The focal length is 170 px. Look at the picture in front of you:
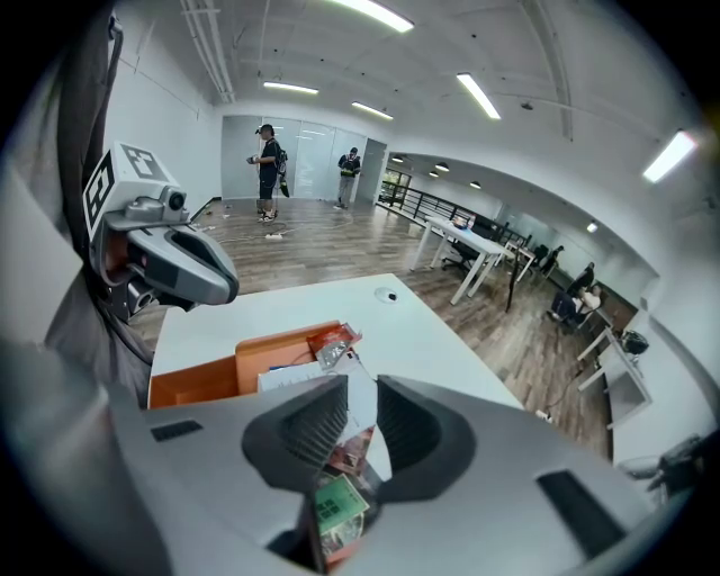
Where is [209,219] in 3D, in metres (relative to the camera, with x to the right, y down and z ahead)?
(-2.860, -1.366, 2.414)

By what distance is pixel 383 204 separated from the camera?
574.3 cm

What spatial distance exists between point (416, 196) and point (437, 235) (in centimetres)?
182.9

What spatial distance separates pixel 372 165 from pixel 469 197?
337.9cm

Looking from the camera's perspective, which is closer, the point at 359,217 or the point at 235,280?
the point at 235,280

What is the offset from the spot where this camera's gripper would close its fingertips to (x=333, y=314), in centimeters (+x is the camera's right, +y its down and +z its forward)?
(-5.3, -0.7, 24.7)

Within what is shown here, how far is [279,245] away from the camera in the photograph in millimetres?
2107

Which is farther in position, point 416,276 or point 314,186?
point 314,186

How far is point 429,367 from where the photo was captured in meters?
0.295

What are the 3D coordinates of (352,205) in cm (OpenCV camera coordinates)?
(-30.0, -279.3, 508.0)

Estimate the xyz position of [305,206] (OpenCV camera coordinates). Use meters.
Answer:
(-1.455, -2.215, 3.978)

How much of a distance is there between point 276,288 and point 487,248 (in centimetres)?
215.8

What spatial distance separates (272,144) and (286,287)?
2.686 m

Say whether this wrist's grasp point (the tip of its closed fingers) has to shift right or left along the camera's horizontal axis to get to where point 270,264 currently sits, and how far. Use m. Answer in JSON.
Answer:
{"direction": "left", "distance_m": 1.007}

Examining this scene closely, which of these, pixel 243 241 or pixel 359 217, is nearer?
pixel 243 241

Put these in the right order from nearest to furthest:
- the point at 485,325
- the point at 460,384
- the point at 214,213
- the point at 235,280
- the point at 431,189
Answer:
1. the point at 235,280
2. the point at 460,384
3. the point at 485,325
4. the point at 214,213
5. the point at 431,189

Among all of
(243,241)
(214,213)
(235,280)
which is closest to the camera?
(235,280)

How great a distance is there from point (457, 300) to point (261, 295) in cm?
198.0

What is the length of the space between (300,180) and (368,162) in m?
2.395

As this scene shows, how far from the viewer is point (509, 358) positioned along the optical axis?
1333mm

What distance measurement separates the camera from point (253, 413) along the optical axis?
63 mm

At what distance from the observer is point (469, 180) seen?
13.496ft

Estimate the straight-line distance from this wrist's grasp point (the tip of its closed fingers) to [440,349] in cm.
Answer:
29.3

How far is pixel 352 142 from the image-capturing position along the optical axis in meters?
4.320

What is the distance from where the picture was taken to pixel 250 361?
165 mm

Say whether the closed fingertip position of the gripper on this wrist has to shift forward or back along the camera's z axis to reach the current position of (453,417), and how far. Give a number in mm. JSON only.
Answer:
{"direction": "back", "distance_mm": 48}

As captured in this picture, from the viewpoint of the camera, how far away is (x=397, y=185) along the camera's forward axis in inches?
203.91
